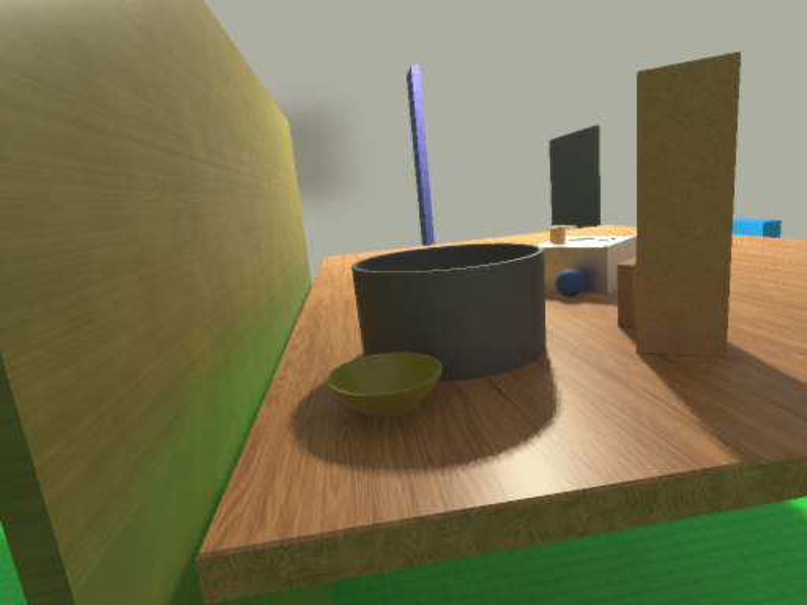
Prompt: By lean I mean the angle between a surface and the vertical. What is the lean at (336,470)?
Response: 90 degrees

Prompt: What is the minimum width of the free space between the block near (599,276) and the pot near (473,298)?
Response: 0.190 m

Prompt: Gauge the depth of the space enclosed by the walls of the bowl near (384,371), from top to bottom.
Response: 0.027 m

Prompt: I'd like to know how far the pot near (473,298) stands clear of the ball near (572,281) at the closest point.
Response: 0.142 m

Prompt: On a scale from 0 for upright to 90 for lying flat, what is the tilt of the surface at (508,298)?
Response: 1 degree

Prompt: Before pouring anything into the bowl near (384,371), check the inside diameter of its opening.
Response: 0.086 m

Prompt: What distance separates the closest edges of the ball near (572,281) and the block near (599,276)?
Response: 0.009 m

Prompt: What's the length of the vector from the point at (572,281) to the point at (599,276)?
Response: 0.048 m

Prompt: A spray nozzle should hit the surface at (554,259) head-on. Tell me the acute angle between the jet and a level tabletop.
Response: 0 degrees

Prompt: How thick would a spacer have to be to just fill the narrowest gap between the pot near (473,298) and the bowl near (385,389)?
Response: 0.007 m

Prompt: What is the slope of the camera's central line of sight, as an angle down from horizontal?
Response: 12 degrees

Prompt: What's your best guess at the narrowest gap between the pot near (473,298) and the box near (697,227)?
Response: 0.080 m

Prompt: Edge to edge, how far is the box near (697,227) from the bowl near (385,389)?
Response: 0.192 m

